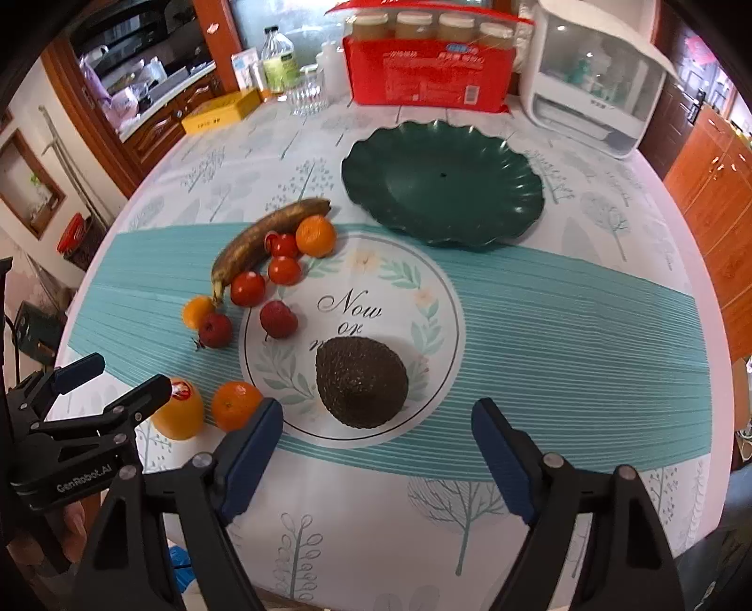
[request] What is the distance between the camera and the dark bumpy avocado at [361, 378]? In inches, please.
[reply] 7.0 inches
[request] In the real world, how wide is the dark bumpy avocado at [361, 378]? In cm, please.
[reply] 6.1 centimetres
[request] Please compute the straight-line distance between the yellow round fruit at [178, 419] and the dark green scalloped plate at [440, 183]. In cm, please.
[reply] 35.7 centimetres
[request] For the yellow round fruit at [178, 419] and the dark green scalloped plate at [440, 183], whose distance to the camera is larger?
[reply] the dark green scalloped plate
